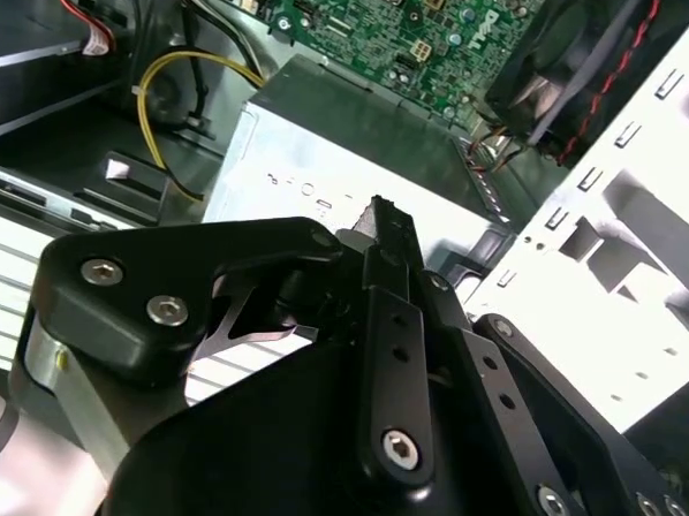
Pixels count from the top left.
- Along the viewing direction, how far away is point <1, 151>? Measure in m.
- 0.243 m.
- So which is further, point <573, 126> or point <528, 14>?
- Point <528, 14>.
- Distance of point <557, 32> from the lens? Measure in m.
- 0.218 m.
- Depth reading at point <574, 327>? Measure in m.
- 0.454 m.
- How far off is point <446, 396> from whoever took this picture? Measure in m.
- 0.092 m.
- If you stretched a string from point <573, 126> straight to point <574, 327>, how long would it be? Measure in m.
- 0.319 m.
